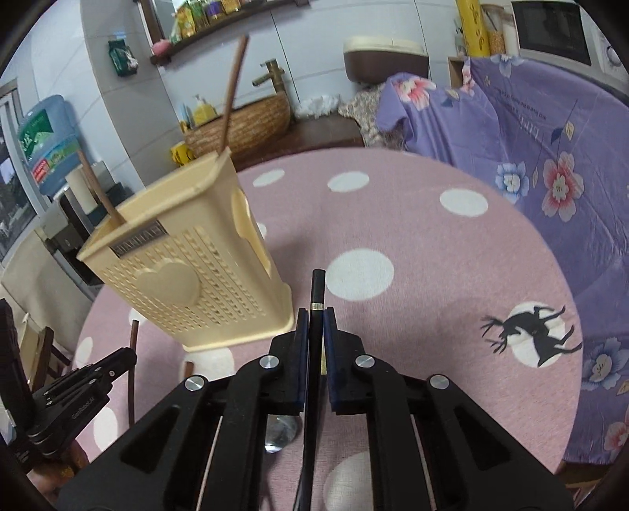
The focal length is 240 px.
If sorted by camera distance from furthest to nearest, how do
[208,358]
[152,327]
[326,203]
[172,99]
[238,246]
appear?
[172,99] → [326,203] → [152,327] → [208,358] → [238,246]

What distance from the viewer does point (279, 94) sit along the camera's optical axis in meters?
0.645

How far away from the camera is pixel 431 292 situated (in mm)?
204

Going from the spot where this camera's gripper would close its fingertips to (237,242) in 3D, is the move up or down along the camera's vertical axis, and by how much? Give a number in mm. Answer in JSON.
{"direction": "up", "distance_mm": 43}

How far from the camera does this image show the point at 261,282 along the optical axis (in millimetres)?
173

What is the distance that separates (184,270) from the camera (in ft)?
0.476

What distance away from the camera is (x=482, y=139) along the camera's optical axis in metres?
0.493

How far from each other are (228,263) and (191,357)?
0.145 metres

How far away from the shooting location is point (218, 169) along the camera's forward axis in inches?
4.91

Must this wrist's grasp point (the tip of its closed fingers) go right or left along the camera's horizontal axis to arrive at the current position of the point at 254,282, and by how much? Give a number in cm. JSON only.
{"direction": "left", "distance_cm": 4.4}

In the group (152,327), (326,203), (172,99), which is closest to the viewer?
(152,327)

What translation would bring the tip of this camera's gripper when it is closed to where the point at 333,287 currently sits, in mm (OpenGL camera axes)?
(17, 3, -112)

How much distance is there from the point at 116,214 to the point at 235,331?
0.529 feet

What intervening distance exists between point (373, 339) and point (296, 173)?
1.233 feet

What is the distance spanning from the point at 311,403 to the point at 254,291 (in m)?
0.097

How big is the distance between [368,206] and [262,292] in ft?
0.683

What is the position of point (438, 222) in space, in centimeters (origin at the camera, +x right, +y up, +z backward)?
(14.9, 3.8, -26.6)

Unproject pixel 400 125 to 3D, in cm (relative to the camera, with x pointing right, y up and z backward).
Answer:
(19.7, 29.7, -48.2)

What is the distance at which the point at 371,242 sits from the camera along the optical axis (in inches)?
10.68

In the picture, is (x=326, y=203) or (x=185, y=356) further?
(x=326, y=203)

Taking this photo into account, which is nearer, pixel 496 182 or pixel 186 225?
pixel 186 225

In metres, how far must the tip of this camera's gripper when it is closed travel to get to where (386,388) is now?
0.073

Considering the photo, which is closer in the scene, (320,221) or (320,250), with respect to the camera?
(320,250)

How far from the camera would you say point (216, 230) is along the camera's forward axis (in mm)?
130

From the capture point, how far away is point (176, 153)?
854mm

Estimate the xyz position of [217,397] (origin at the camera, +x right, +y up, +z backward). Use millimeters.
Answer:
(-30, -44, -60)

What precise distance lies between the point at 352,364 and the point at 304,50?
107.4 centimetres
